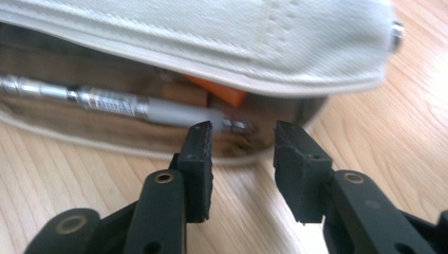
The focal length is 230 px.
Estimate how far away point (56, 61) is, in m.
0.14
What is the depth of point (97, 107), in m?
0.12
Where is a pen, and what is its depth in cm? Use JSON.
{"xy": [157, 110], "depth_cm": 11.8}
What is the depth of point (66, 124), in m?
0.12
